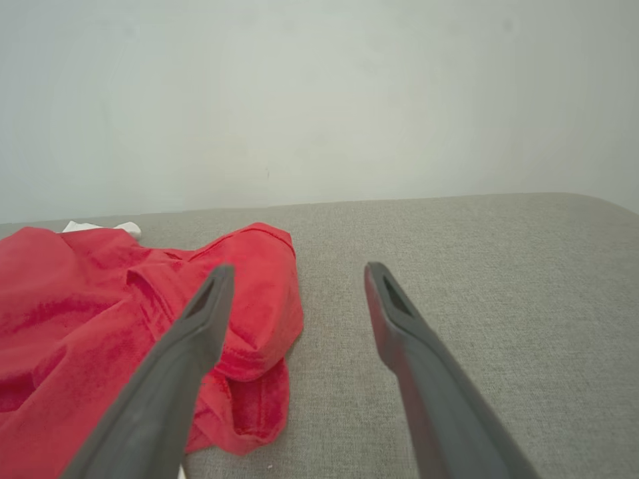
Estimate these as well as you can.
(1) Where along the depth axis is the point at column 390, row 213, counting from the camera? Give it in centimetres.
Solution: It's about 40.1 cm away.
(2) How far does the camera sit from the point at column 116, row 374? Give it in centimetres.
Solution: It's 18.1 cm away.
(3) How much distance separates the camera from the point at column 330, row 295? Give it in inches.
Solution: About 10.3 in from the camera.
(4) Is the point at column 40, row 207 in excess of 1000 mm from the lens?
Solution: No
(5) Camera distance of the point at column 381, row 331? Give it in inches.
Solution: About 3.5 in.
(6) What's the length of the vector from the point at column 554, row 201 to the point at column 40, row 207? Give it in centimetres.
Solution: Around 91.5 cm.
